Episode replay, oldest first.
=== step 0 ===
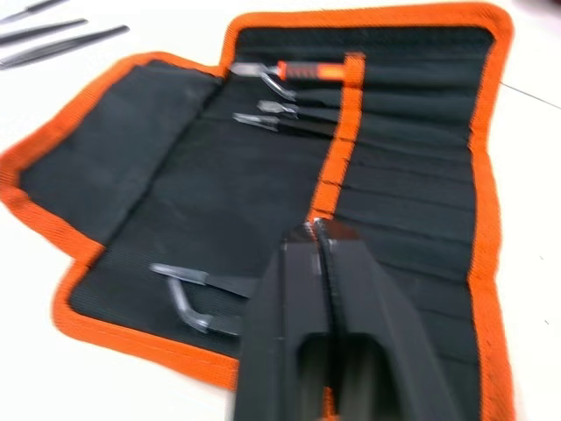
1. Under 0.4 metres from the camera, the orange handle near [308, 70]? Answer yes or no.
Yes.
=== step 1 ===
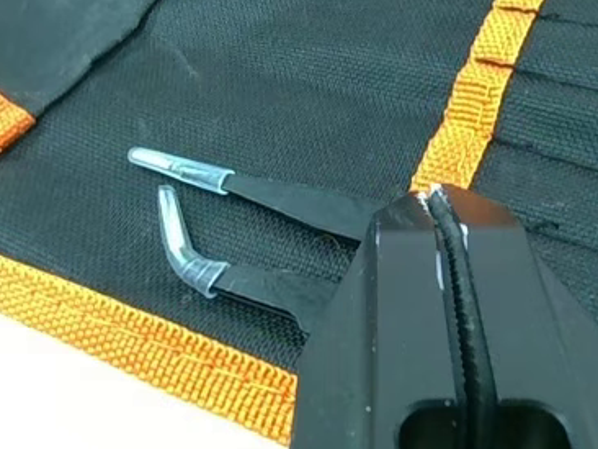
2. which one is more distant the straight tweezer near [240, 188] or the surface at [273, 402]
The straight tweezer near [240, 188].
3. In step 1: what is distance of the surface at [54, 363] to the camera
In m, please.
Approximately 0.106 metres.
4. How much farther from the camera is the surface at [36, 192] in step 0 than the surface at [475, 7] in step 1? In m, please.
0.023 metres.
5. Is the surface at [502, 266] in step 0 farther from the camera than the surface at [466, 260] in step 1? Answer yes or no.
Yes.
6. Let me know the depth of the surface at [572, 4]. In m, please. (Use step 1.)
Approximately 0.127 metres.
